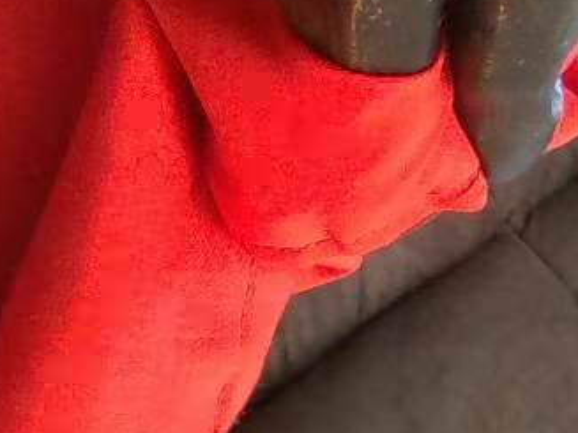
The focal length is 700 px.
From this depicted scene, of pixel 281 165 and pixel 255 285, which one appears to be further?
pixel 255 285

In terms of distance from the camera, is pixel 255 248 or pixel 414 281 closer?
pixel 255 248

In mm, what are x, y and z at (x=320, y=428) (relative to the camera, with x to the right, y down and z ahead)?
(26, 164, 555)

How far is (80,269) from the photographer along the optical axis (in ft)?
0.275

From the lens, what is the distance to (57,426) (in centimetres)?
9.1

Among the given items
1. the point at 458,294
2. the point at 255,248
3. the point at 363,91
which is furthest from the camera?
the point at 458,294

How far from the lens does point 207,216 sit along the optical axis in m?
0.086

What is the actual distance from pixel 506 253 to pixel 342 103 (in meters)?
0.601

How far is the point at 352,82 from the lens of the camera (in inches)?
2.50

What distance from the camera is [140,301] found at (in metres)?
0.087

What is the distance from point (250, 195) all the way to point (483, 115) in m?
0.026

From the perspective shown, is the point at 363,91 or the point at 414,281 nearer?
the point at 363,91

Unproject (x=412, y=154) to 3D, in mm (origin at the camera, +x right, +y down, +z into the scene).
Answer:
(13, -6, 70)

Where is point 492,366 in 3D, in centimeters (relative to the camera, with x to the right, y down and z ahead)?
(16.7, 12.3, 56.8)

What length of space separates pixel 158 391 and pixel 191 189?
0.112 ft

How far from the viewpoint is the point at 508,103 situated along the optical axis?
69 mm

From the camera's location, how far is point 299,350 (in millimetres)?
594

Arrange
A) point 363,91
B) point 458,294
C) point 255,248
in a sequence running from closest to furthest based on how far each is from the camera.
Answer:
point 363,91
point 255,248
point 458,294

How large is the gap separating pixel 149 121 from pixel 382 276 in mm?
552

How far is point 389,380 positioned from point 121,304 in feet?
1.659

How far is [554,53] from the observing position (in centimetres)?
6.3

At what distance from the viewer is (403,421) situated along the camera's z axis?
0.550 meters
